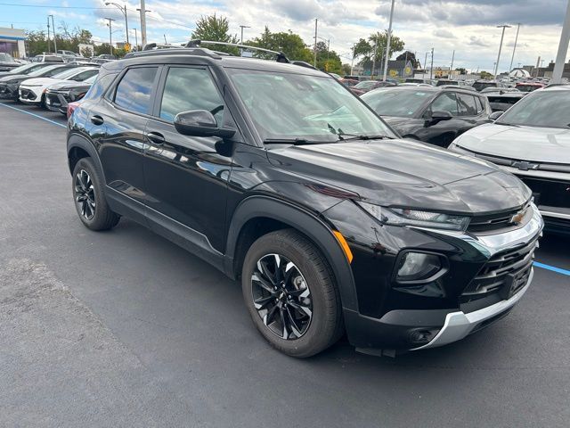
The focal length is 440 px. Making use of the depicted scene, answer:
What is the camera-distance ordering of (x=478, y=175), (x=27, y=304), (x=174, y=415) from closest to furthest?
1. (x=174, y=415)
2. (x=478, y=175)
3. (x=27, y=304)

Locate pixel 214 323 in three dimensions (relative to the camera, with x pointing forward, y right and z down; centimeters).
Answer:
(329, -52, 81)

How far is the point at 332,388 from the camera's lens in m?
2.64

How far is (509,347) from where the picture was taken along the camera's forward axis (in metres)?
3.10

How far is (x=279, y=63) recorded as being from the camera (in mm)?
3963

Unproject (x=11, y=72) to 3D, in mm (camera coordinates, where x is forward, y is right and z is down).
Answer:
(18906, -11647, -6003)

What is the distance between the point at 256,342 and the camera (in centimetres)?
306

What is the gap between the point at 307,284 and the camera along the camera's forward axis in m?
2.62

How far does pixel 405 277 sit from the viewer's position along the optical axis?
7.62ft

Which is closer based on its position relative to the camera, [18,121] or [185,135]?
[185,135]

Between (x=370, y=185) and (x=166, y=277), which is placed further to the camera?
(x=166, y=277)

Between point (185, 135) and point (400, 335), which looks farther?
point (185, 135)

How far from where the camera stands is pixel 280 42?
230 ft

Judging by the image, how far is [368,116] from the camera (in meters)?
4.04

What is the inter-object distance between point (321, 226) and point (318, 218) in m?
0.05

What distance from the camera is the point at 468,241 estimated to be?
2346 mm

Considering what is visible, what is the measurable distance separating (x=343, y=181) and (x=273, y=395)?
129 centimetres

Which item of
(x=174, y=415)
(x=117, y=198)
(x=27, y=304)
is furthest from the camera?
(x=117, y=198)

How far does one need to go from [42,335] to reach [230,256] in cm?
138

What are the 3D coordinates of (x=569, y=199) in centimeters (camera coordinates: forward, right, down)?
(430, 275, -14)

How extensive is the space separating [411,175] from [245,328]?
1.60 metres

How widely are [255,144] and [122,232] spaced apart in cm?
273

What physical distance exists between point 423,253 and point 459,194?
1.60 feet
